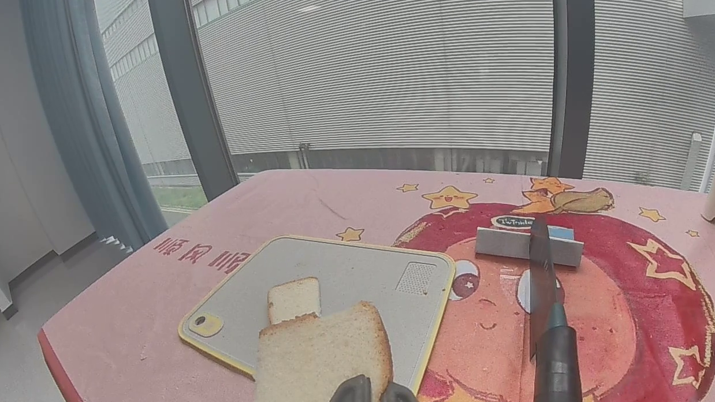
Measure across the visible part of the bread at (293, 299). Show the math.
Physical size ≈ 5.2 cm
Edges: (267, 305), (319, 295)
Size in pixels = √((319 − 267)² + (305 − 295)²) = 53 px
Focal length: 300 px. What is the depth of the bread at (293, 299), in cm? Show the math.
Depth = focal length × physical size / size in pixels = 300 × 5.2 / 53 = 29.4 cm
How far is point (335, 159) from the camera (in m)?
1.167
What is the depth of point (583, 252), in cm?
30.4
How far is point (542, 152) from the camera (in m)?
0.841
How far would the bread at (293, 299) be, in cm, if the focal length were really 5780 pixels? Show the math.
Depth = focal length × physical size / size in pixels = 5780 × 5.2 / 53 = 567.1 cm
